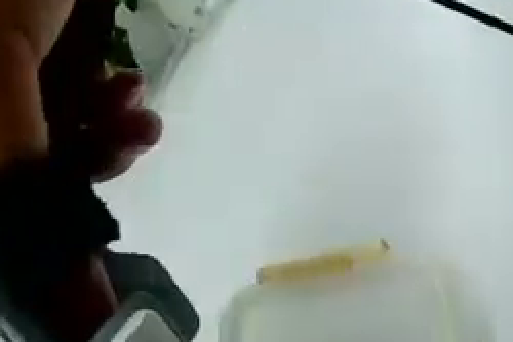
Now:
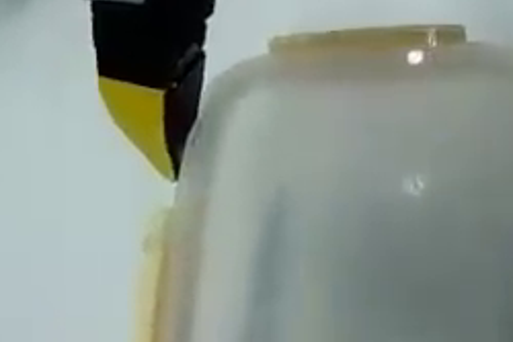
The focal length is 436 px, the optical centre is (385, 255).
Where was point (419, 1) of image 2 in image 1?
[419, 153]
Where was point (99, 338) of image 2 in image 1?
out of view
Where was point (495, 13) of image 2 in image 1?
[485, 150]
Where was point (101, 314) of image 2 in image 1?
out of view
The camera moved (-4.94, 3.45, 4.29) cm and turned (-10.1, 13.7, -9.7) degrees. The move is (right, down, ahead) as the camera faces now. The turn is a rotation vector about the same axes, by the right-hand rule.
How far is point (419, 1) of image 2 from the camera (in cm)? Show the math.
In image 1: (419, 153)
Lens distortion: too large to triangulate
Estimated depth ≈ 23.1 cm
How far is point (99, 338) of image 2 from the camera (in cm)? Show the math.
In image 1: out of view, so can't triangulate
Estimated depth ≈ 18.4 cm
